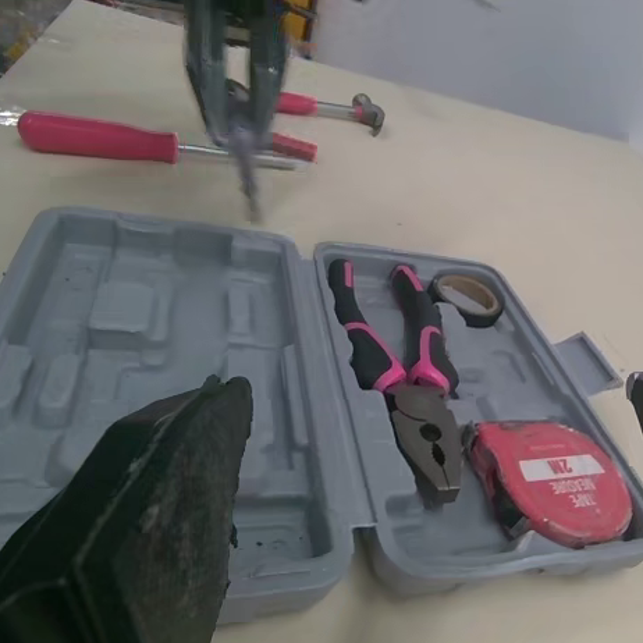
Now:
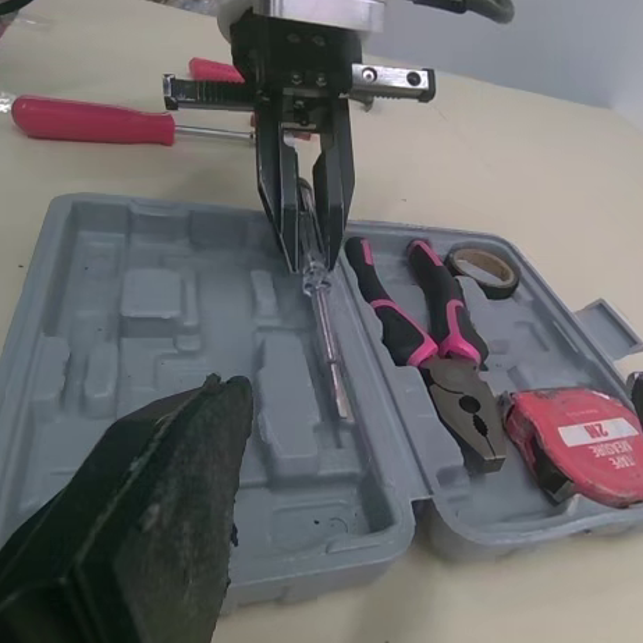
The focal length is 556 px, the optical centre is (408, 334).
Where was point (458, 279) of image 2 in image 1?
[439, 305]
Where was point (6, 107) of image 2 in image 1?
[15, 121]
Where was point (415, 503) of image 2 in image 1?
[358, 530]
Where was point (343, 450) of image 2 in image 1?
[293, 472]
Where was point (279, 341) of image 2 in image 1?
[244, 359]
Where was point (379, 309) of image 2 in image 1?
[351, 332]
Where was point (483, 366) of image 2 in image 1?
[454, 394]
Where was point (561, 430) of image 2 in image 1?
[522, 464]
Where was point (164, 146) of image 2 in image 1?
[167, 164]
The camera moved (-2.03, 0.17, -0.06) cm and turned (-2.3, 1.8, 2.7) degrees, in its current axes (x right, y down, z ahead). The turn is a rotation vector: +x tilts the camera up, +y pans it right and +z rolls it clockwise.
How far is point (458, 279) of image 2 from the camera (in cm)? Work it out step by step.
In image 1: (439, 305)
Lens distortion: small
Corrected for the turn = (439, 305) rotated by (2.3, -1.8, -2.7) degrees = (420, 282)
Disparity in x = 420 - 458 = -38 px
Pixels from centre = 420 - 408 = 12 px
Depth = (focal length * move right - pixels from centre * move ahead) / disparity = (556 * (-2.03) - 12 * (-0.06)) / (-38) = (-1128.68 - (-0.72)) / (-38) = -1127.96 / (-38) = 29.7 cm
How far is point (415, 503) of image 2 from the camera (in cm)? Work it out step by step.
In image 1: (358, 530)
Lens distortion: small
Corrected for the turn = (358, 530) rotated by (2.3, -1.8, -2.7) degrees = (350, 508)
Disparity in x = 350 - 415 = -65 px
Pixels from centre = 350 - 408 = -58 px
Depth = (focal length * move right - pixels from centre * move ahead) / disparity = (556 * (-2.03) - (-58) * (-0.06)) / (-65) = (-1128.68 - 3.48) / (-65) = -1132.16 / (-65) = 17.4 cm
